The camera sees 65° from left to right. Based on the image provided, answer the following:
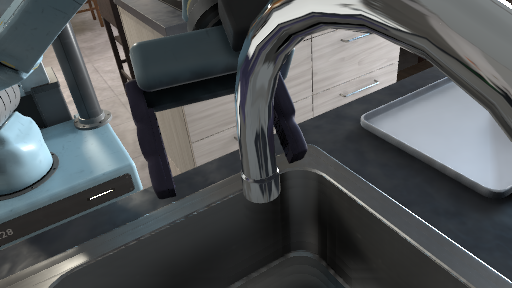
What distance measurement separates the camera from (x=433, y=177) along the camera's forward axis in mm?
582

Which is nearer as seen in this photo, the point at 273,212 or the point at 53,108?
the point at 273,212

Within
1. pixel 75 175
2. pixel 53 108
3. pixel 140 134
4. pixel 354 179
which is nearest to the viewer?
pixel 140 134

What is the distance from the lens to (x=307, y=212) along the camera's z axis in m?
0.67

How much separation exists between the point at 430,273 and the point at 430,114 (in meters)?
0.33

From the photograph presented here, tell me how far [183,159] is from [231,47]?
157.6 cm

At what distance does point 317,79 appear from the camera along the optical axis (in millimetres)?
1792

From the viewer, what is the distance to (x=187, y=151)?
1.68 m

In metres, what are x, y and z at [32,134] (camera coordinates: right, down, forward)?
(-0.438, -0.019, 0.793)

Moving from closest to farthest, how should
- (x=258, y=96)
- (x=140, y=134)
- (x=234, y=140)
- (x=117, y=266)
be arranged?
(x=258, y=96)
(x=140, y=134)
(x=117, y=266)
(x=234, y=140)

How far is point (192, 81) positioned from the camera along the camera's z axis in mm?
259

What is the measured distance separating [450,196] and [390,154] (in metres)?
0.12

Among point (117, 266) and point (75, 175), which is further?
point (75, 175)

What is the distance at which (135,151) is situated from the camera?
2.39 metres

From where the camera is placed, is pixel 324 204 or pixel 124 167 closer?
pixel 324 204

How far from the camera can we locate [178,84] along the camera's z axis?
0.841ft

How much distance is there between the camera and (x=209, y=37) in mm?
260

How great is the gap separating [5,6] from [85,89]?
22.5 cm

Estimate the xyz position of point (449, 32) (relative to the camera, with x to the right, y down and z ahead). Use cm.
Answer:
(4.9, -2.8, 10.3)

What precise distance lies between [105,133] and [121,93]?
226.8 centimetres

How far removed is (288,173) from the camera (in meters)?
0.63

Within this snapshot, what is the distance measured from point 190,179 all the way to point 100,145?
0.36 m

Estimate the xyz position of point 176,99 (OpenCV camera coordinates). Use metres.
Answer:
(-0.054, -0.030, 0.275)
